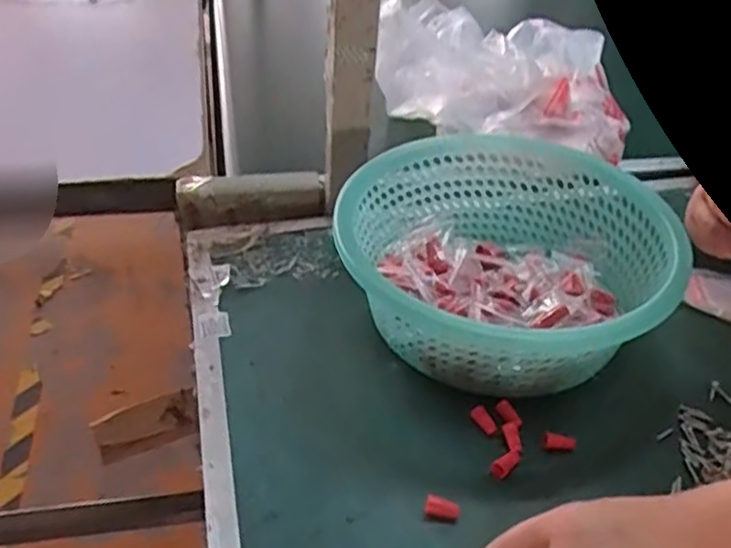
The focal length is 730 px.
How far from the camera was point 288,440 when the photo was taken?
1.763 feet

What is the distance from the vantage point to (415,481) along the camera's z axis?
0.52 metres

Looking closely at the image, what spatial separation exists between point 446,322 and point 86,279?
1.44 m

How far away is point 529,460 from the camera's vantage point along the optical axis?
1.735ft

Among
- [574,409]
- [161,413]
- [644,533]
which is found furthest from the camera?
[161,413]

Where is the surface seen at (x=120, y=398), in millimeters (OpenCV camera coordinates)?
(-511, 259, 1522)

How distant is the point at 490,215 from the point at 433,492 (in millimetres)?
315

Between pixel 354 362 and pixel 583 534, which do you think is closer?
pixel 583 534

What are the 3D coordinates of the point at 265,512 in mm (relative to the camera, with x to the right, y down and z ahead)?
(-67, 160, 491)

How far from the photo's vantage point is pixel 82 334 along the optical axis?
1.62m

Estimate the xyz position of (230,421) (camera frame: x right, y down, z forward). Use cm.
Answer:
(-10.1, 11.0, 54.6)

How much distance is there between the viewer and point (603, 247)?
0.67 m

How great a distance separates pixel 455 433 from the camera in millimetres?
553

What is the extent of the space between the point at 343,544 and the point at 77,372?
1231mm

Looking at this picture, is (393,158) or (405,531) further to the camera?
(393,158)

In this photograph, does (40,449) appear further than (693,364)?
Yes

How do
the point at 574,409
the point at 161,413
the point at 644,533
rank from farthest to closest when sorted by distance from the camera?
the point at 161,413
the point at 574,409
the point at 644,533

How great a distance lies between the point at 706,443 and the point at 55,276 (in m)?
1.59

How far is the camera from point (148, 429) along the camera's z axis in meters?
1.22

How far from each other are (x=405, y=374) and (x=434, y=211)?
189 millimetres

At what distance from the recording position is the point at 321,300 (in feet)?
2.17

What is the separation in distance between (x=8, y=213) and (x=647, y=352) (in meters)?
0.65

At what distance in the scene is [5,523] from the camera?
115.7 centimetres
